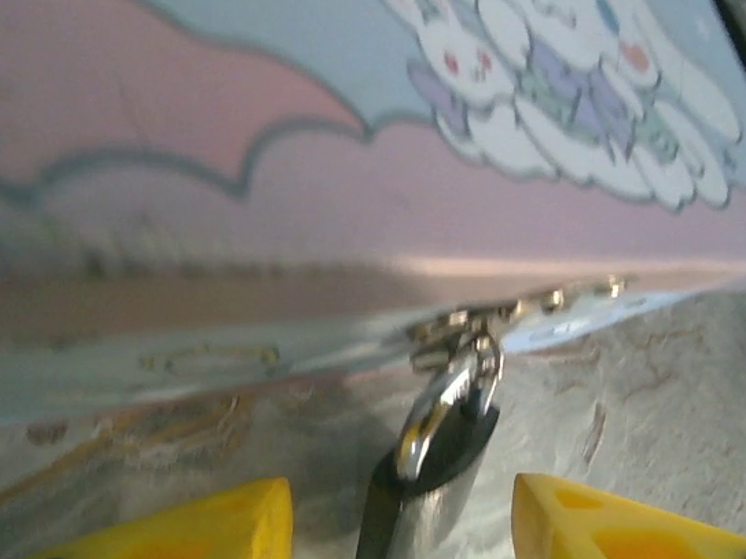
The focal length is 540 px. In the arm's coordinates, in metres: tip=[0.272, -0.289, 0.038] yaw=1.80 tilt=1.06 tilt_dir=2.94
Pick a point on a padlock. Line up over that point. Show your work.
Padlock: pixel (422, 481)
Where the gripper would land: (399, 505)
Gap right in the picture ≈ 0.002 m
Gap up in the picture ≈ 0.005 m
Picture right, in the arm's axes = (cos(yaw), sin(yaw)) = (cos(1.80), sin(1.80)) = (-0.227, 0.974)
Picture up, in the arm's axes = (-sin(yaw), cos(yaw)) = (-0.974, -0.227)
Move = gap right · picture right + gap up · picture up = 0.002 · (-0.227, 0.974) + 0.005 · (-0.974, -0.227) = (-0.005, 0.001) m
Target = tip + move = (0.272, -0.289) + (-0.005, 0.001) = (0.267, -0.288) m
Distance to move = √((-0.005)² + 0.001²) = 0.005 m
Lined up already (within 0.02 m)? 0.005 < 0.02, so yes
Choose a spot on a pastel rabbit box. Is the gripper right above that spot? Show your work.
Pastel rabbit box: pixel (221, 177)
Where the gripper would land: (399, 505)
Gap right in the picture ≈ -0.052 m
Gap up in the picture ≈ 0.012 m
Picture right, in the arm's axes = (cos(yaw), sin(yaw)) = (cos(1.80), sin(1.80)) = (-0.227, 0.974)
Picture up, in the arm's axes = (-sin(yaw), cos(yaw)) = (-0.974, -0.227)
Move = gap right · picture right + gap up · picture up = -0.052 · (-0.227, 0.974) + 0.012 · (-0.974, -0.227) = (0.000, -0.053) m
Target = tip + move = (0.272, -0.289) + (0.000, -0.053) = (0.272, -0.342) m
Distance to move = √(0.000² + (-0.053)²) = 0.053 m
Lined up (within 0.02 m)? 0.053 ≥ 0.02, so no
